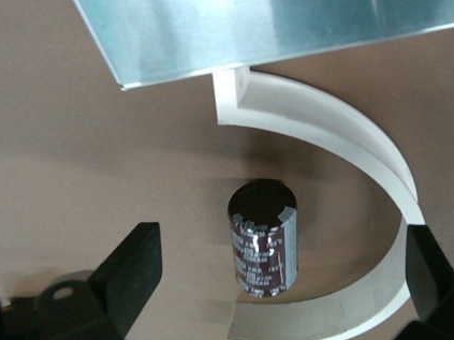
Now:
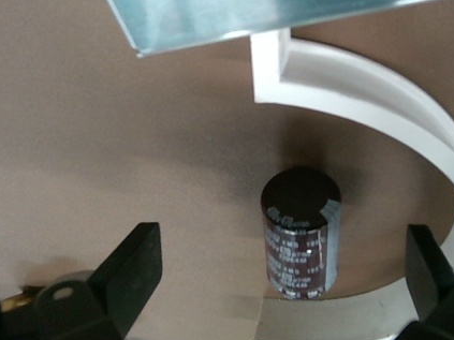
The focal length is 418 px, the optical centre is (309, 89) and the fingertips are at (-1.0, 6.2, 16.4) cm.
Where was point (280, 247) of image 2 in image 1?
[244, 248]
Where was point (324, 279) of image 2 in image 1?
[284, 277]
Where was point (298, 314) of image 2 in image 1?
[268, 316]
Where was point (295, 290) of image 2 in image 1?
[259, 287]
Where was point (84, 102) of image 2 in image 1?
[74, 125]
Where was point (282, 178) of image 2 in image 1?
[246, 189]
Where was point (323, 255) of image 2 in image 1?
[281, 255]
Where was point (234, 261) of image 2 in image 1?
[208, 266]
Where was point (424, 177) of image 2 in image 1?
[369, 188]
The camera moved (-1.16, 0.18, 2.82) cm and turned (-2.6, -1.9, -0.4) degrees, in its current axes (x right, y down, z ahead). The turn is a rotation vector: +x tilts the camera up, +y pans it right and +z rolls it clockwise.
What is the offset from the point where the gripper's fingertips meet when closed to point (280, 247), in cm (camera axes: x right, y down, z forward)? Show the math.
In image 1: (244, 248)
Lens distortion: small
Without the rotation = (244, 248) rotated by (2.6, 1.9, 0.4) degrees = (258, 226)
Parallax in x = 258 - 280 = -22 px
Pixels from centre = 258 - 309 = -51 px
Depth = (focal length * move right - pixels from centre * move ahead) / parallax = (418 * (-1.16) - (-51) * 2.82) / (-22) = (-484.88 - (-143.82)) / (-22) = -341.06 / (-22) = 15.5 cm
Right of the camera = (x - centre x) * depth / focal length = (280 - 309) * 15.5 / 418 = -1.1 cm
Down from the camera = (y - centre y) * depth / focal length = (247 - 89) * 15.5 / 418 = 5.9 cm
From the fingertips = (right, down, depth) - fingertips = (-1.1, 5.9, 15.5) - (-1.0, 6.2, 16.4) = (-0.1, -0.3, -0.9) cm
Between the fingers? yes
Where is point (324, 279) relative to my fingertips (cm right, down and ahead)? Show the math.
In image 1: (284, 277)
Lens distortion: small
Without the rotation = (284, 277) rotated by (2.6, 1.9, 0.4) degrees = (297, 254)
Parallax in x = 297 - 324 = -27 px
Pixels from centre = 297 - 309 = -12 px
Depth = (focal length * move right - pixels from centre * move ahead) / parallax = (418 * (-1.16) - (-12) * 2.82) / (-27) = (-484.88 - (-33.84)) / (-27) = -451.04 / (-27) = 16.7 cm
Right of the camera = (x - centre x) * depth / focal length = (324 - 309) * 16.7 / 418 = 0.6 cm
Down from the camera = (y - centre y) * depth / focal length = (279 - 89) * 16.7 / 418 = 7.6 cm
From the fingertips = (right, down, depth) - fingertips = (0.6, 7.6, 16.7) - (-1.0, 6.2, 16.4) = (1.6, 1.4, 0.3) cm
Between the fingers? maybe
